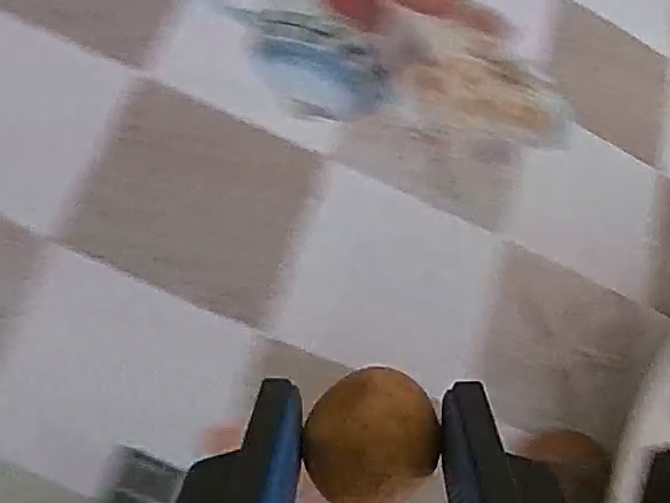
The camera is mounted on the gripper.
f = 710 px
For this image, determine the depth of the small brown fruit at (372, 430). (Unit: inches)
approximately 4.5 in

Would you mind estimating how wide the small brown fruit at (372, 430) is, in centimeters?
approximately 2.5 cm

